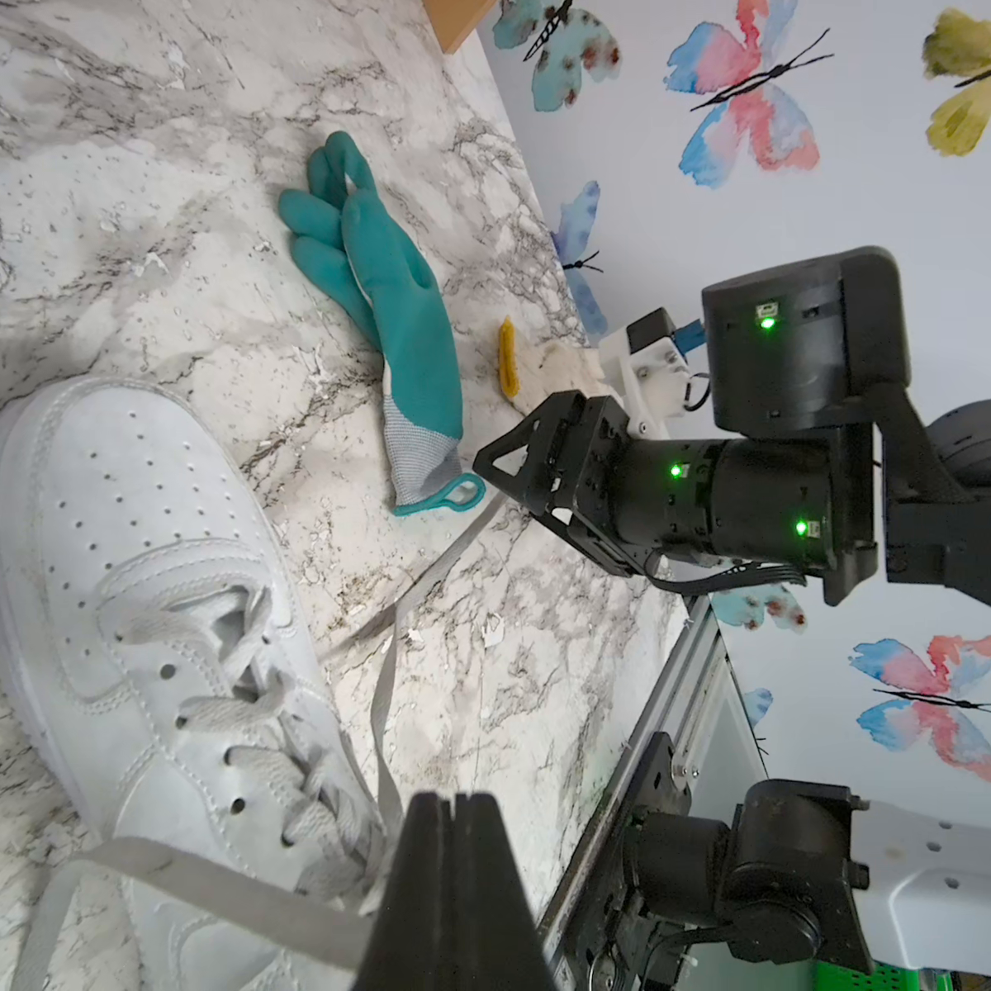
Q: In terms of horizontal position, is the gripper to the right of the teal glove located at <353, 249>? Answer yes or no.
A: Yes
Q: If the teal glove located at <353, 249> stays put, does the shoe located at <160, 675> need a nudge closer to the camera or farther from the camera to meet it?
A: Farther
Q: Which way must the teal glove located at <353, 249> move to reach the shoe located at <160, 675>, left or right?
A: Left
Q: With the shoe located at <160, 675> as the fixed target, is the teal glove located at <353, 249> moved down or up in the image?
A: Down
